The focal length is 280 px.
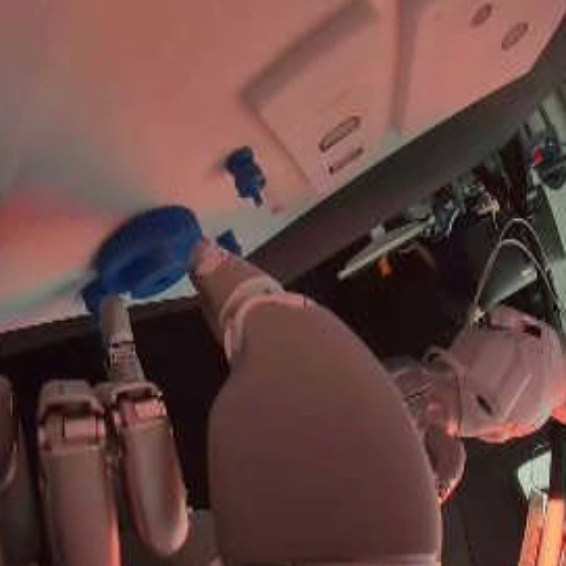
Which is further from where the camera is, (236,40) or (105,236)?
(105,236)

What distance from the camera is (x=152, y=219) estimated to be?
12.0 centimetres

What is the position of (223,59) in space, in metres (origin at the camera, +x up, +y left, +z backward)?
(0.055, 0.014, -0.077)

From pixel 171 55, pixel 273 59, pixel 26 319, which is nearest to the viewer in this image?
pixel 171 55

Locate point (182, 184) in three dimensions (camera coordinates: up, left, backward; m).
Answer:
(0.037, 0.044, -0.120)

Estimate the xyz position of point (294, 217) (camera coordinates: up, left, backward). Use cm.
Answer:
(4.8, -1.1, -25.9)

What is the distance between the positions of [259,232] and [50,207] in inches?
7.08

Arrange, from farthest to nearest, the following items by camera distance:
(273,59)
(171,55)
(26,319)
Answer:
(26,319), (273,59), (171,55)

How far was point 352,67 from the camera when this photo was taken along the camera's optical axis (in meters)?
0.100

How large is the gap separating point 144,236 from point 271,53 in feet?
0.267

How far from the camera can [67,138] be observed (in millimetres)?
60

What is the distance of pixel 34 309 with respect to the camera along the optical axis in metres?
0.115

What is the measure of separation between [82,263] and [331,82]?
0.130 m

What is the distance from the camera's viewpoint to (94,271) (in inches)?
5.15

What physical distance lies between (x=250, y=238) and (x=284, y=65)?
161mm

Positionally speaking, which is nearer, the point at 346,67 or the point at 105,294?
the point at 346,67

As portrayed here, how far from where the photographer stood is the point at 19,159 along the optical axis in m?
0.051

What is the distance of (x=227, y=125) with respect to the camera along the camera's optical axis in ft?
0.346

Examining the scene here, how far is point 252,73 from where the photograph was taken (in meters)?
0.089

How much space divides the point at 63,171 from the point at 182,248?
0.246 ft

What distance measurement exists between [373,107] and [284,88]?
0.067 metres

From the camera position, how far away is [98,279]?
0.137 meters
